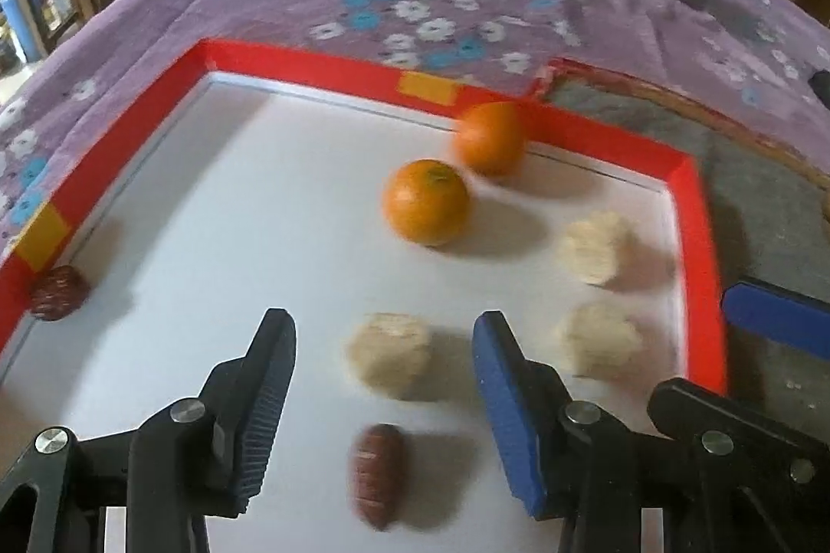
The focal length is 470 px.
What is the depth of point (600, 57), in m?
0.291
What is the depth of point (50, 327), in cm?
15.1
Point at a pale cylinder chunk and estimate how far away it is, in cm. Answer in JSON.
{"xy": [389, 348], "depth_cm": 14.1}
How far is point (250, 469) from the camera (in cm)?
7.2
